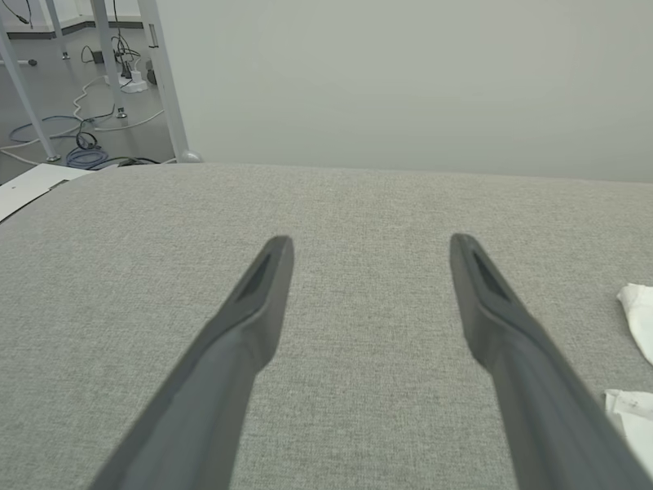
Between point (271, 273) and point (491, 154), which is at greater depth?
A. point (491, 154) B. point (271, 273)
A
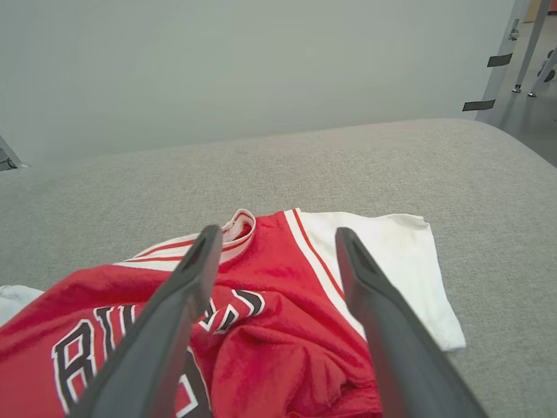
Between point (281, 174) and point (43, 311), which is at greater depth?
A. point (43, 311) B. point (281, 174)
B
